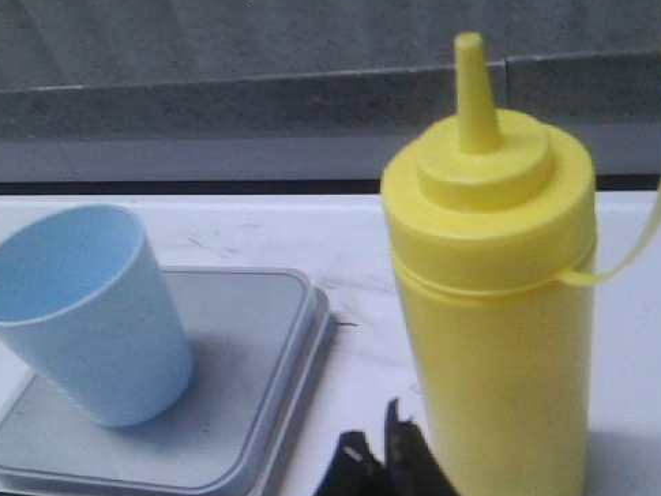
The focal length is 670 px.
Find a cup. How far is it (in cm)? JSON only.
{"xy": [111, 322], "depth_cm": 26.4}
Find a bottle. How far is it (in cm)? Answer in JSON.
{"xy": [489, 195], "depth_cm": 17.3}
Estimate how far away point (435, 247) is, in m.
0.173
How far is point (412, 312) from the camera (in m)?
0.195
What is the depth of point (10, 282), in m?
0.290
